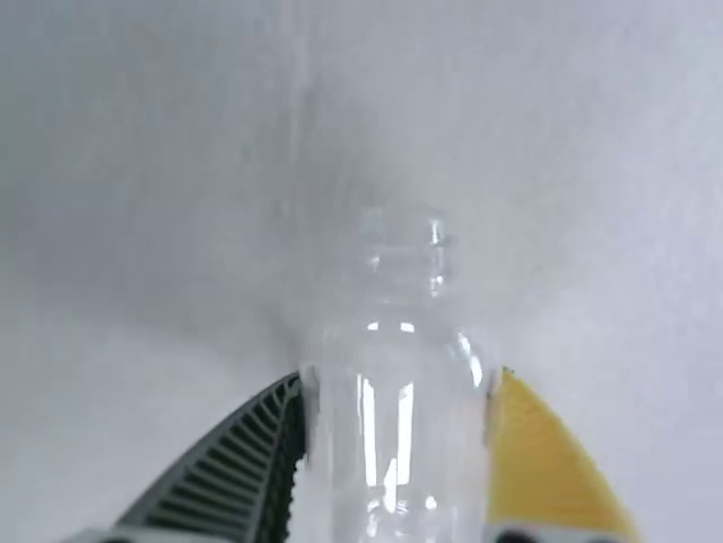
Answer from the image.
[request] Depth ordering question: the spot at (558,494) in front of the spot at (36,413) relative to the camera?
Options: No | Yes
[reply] Yes
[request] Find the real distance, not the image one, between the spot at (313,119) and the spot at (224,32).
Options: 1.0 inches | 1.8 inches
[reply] 1.0 inches
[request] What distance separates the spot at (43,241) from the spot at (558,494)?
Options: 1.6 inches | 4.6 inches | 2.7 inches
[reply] 4.6 inches
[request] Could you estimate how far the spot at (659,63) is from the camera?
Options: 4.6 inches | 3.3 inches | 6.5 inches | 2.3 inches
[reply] 4.6 inches
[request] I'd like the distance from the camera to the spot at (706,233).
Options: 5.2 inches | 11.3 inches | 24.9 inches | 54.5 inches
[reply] 5.2 inches
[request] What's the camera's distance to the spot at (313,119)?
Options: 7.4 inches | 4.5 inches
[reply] 4.5 inches
